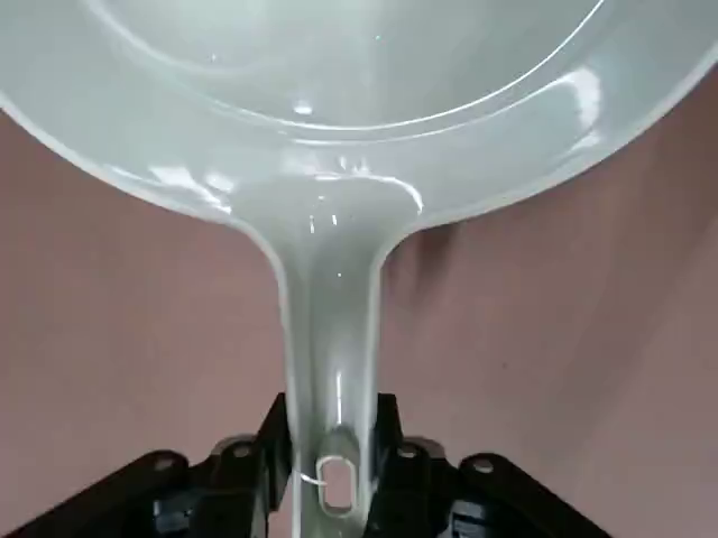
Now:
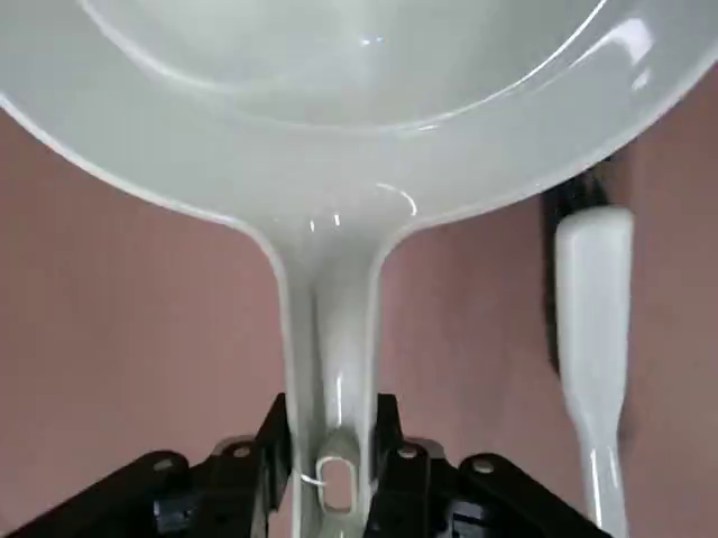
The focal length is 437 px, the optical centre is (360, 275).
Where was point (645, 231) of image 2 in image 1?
out of view
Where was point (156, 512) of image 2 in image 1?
on the gripper
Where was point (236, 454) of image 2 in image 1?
on the gripper
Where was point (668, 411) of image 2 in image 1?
out of view
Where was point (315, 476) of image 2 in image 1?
moved
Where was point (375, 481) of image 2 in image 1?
moved
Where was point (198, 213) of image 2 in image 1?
moved
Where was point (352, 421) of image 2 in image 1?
moved
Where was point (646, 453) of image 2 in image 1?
out of view
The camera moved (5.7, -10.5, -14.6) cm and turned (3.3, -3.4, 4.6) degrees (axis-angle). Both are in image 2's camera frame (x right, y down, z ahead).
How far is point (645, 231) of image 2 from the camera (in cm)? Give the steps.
In image 1: out of view, so can't triangulate
Depth by eye ≈ 27.2 cm
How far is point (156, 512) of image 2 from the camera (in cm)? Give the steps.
In image 1: it moves with the camera, so can't triangulate
Depth by eye ≈ 9.7 cm
